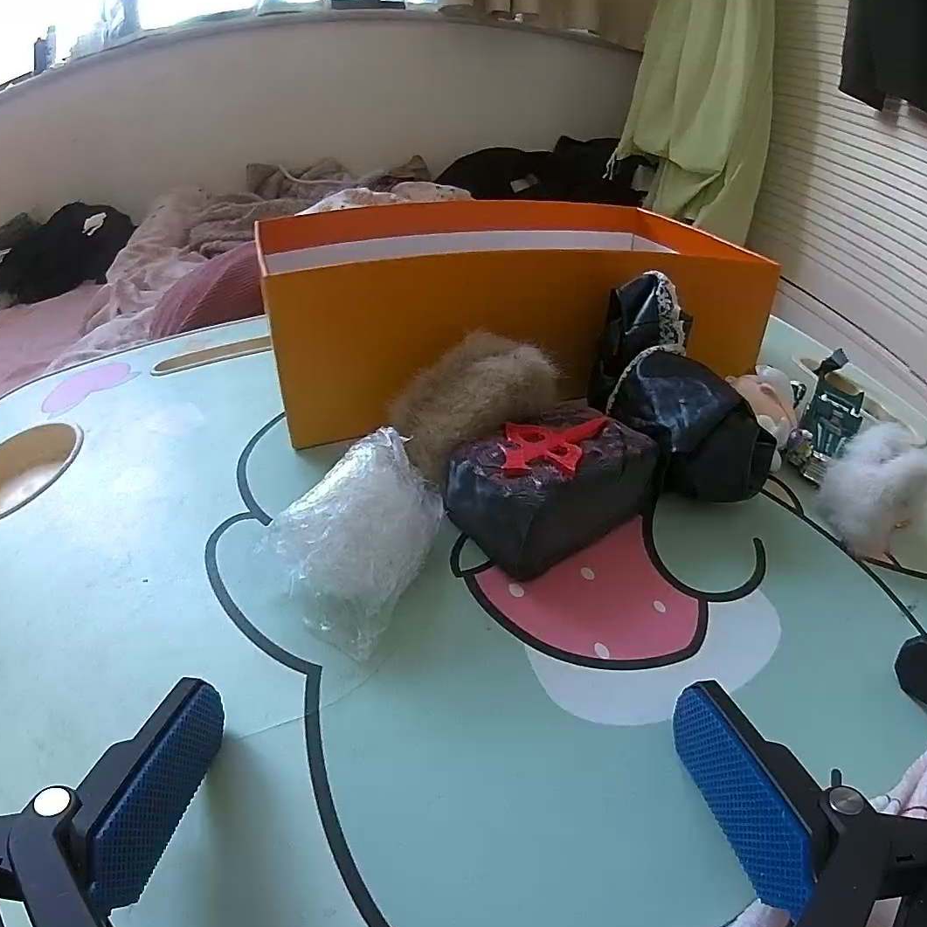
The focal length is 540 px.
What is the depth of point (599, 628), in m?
0.140
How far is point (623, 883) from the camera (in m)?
0.091
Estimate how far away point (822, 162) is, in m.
0.654
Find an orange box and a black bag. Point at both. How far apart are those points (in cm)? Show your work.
Orange box: pixel (368, 291), depth ≈ 17.0 cm
Black bag: pixel (533, 493), depth ≈ 14.0 cm
Offset in the image plane ≈ 8.7 cm
Depth offset = 17.0 - 14.0 = 3.0 cm
Total distance = sqrt(offset in the image plane^2 + depth offset^2) = sqrt(8.7^2 + 3.0^2) = 9.2 cm
